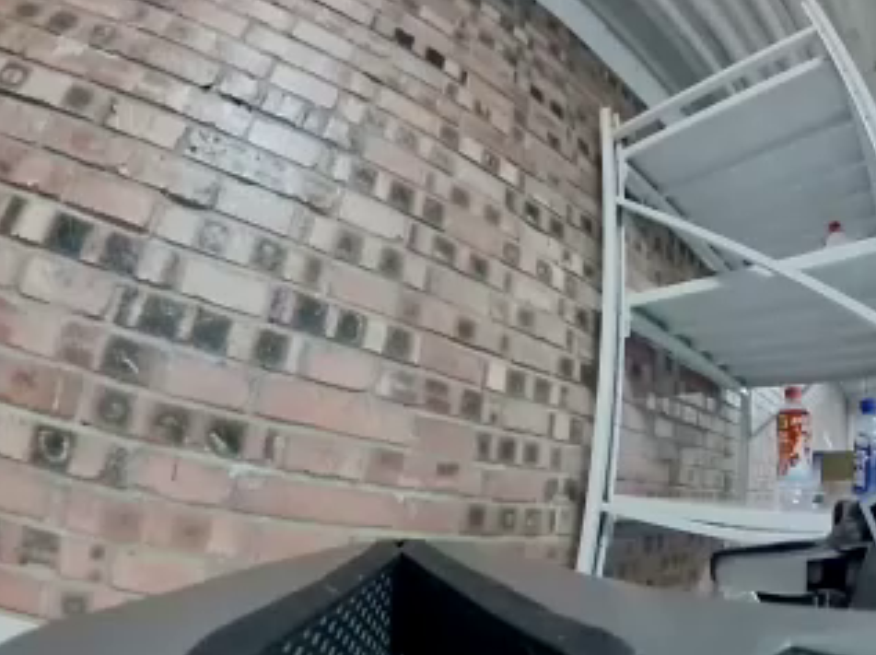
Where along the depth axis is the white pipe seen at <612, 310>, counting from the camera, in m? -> It's 0.840 meters away.
